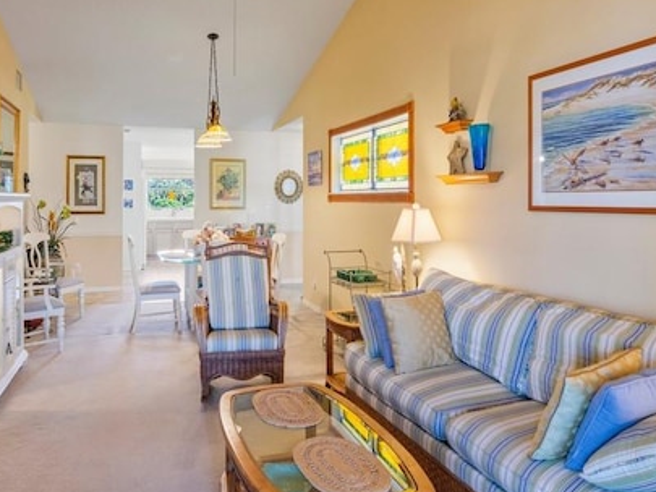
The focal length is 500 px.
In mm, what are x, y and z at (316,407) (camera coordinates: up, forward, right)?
(-742, 2354, -65)

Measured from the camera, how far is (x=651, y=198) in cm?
244

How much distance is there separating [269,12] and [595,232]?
366cm

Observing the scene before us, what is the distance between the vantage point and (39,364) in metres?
3.92

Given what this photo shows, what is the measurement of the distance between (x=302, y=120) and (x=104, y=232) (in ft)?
11.0

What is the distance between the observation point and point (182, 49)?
5293 mm

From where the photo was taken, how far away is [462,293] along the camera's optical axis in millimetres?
3126

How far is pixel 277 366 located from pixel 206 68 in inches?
154

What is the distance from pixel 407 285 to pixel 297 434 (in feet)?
7.12

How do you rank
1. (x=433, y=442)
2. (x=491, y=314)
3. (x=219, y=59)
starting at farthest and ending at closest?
(x=219, y=59) → (x=491, y=314) → (x=433, y=442)

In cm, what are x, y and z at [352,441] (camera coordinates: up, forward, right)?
(-77, 205, 9)

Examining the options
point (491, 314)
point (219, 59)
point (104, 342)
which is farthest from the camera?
point (219, 59)

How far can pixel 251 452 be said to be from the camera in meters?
1.93

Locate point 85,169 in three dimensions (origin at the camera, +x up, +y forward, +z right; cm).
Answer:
(113, 693, -360)

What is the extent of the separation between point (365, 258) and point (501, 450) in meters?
3.14

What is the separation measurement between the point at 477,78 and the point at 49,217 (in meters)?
5.58

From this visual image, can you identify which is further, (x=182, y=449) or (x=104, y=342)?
(x=104, y=342)

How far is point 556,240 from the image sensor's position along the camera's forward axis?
9.63ft

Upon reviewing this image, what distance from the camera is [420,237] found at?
3.70 metres

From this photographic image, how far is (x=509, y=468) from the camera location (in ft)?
6.29

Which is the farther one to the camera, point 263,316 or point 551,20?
point 263,316

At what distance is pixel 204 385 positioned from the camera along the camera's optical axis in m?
3.35

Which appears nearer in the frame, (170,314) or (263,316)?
(263,316)
